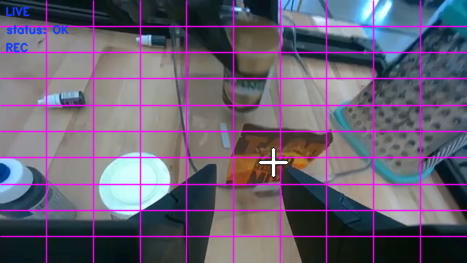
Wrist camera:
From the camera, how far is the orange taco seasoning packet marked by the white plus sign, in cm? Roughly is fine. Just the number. 22
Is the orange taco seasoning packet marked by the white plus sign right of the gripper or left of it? right
